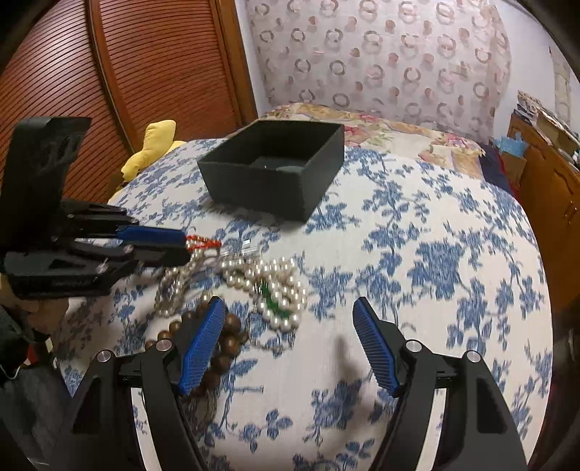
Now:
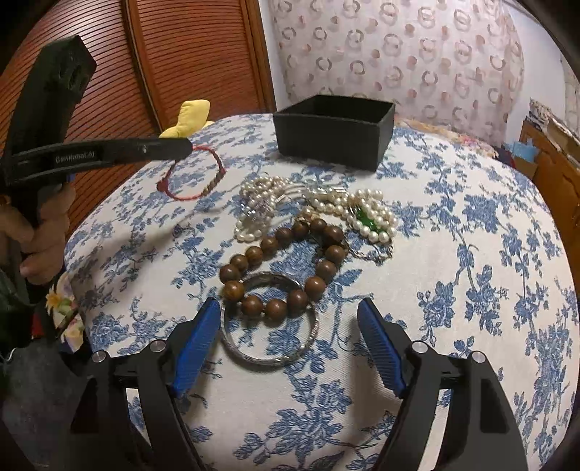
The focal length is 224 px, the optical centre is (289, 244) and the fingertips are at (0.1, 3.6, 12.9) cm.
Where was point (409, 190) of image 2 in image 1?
[341, 248]
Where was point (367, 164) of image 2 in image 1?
[294, 215]
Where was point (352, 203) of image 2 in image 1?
[258, 280]
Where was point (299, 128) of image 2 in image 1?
[222, 177]
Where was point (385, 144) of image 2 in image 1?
[325, 181]
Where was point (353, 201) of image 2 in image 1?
[260, 278]
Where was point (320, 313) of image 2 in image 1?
[214, 398]
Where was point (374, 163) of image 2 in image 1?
[301, 214]
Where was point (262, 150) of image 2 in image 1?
[199, 194]
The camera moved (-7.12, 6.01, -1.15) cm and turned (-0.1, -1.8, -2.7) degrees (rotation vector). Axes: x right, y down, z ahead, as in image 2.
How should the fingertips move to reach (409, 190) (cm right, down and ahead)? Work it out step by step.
In image 1: (341, 248)
Lens distortion: too large to triangulate
Depth ≈ 19.9 cm
Right of the camera ≈ 12.2 cm
Down from the camera ≈ -5.5 cm
From the fingertips = (right, down, depth) - fingertips = (12.2, -5.5, 19.9) - (0.1, 3.6, 12.9) = (12.1, -9.1, 7.0) cm
Between the fingers? no
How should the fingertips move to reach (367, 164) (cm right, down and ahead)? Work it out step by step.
In image 1: (294, 215)
Lens distortion: too large to triangulate
Depth ≈ 22.3 cm
Right of the camera ≈ 8.6 cm
Down from the camera ≈ -8.8 cm
From the fingertips = (right, down, depth) - fingertips = (8.6, -8.8, 22.3) - (0.1, 3.6, 12.9) = (8.5, -12.4, 9.4) cm
Between the fingers? no
